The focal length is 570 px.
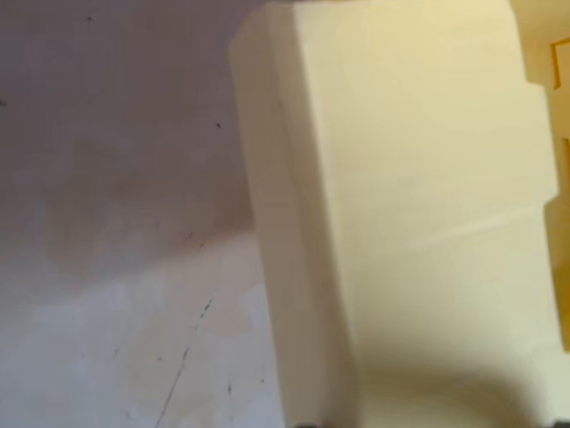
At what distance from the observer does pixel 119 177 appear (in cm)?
20.8

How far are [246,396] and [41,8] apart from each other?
0.139 meters

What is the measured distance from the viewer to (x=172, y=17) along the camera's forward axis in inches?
8.75

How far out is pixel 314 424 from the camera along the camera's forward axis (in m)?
0.096

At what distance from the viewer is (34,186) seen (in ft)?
0.641

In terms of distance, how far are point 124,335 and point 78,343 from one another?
0.013 metres

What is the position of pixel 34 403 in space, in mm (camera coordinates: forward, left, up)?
(192, 66, -48)

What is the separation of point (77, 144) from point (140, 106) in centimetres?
2.3

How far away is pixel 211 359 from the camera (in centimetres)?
21.9

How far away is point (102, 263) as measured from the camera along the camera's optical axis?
0.203m

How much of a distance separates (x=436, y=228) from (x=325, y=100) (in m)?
0.025

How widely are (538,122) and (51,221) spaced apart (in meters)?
0.153

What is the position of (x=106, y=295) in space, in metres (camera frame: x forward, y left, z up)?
(0.204, 0.052, -0.022)

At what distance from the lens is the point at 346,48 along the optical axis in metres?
0.079

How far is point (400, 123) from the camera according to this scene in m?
0.082

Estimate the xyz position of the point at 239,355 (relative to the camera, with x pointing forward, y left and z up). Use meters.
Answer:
(0.225, 0.013, -0.046)

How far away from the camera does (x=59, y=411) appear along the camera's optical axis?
0.639 feet
